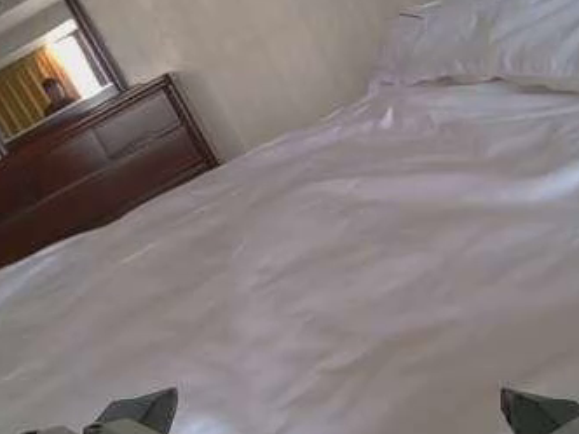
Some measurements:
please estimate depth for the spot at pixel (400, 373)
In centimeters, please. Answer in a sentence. Seen from the camera, the spot at pixel (400, 373) lies at a depth of 41.7 centimeters.
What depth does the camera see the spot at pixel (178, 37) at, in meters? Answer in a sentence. The estimated depth of the spot at pixel (178, 37) from the camera is 3.348 meters.
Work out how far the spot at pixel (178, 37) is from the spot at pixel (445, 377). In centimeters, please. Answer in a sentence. The spot at pixel (178, 37) and the spot at pixel (445, 377) sit about 317.0 centimeters from each other.
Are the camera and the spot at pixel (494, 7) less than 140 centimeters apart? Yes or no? yes
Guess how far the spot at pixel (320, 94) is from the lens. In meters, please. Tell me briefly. The spot at pixel (320, 94) sits 3.467 meters from the camera.
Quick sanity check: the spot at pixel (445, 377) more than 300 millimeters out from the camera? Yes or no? yes
